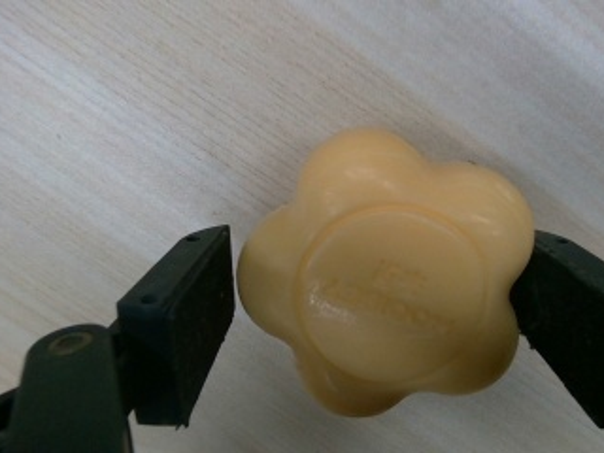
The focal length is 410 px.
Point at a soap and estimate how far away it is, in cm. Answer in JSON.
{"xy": [385, 274], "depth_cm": 7.1}
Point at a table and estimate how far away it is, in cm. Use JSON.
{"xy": [76, 114], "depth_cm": 11.2}
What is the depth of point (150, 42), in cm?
10.7
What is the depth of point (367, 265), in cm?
7.1
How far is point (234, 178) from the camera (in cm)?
11.4
